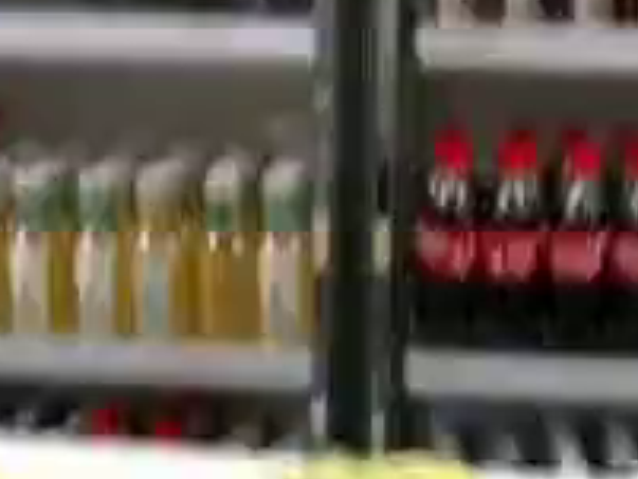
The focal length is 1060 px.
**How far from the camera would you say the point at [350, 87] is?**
103.7 centimeters

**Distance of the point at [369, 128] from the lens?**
102.6 centimeters

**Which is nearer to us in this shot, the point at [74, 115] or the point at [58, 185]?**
the point at [58, 185]

